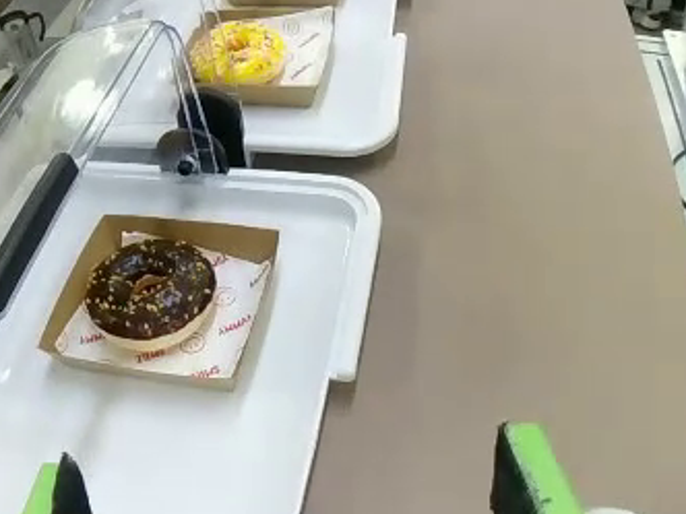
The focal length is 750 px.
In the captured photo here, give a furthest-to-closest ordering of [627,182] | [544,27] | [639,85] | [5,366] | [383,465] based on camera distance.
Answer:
[544,27]
[639,85]
[627,182]
[5,366]
[383,465]

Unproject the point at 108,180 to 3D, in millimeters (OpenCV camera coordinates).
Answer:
(-194, -64, 600)

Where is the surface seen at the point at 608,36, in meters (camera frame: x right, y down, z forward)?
(0.295, -0.235, 0.761)

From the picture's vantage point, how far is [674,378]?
487mm

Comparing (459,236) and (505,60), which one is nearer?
(459,236)

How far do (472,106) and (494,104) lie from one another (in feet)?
0.07

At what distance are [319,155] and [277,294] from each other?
13.7 cm

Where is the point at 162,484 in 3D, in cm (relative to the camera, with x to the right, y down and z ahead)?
(-10.8, 14.1, 43.7)

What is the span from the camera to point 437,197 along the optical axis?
1.990 feet

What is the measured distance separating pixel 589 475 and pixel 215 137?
36.7cm

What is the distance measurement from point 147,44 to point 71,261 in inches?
7.98

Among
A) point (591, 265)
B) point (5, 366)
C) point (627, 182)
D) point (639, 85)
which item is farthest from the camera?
point (639, 85)

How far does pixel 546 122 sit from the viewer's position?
665 mm

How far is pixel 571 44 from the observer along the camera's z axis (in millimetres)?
752

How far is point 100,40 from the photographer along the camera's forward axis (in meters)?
0.45

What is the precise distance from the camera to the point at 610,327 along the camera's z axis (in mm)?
519

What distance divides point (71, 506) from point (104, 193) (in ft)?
1.64

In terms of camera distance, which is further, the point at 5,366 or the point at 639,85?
the point at 639,85

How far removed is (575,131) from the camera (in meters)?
0.66

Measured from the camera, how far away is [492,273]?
554 mm

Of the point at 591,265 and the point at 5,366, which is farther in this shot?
the point at 591,265

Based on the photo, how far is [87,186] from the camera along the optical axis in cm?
60.2

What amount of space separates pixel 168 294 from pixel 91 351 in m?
0.07
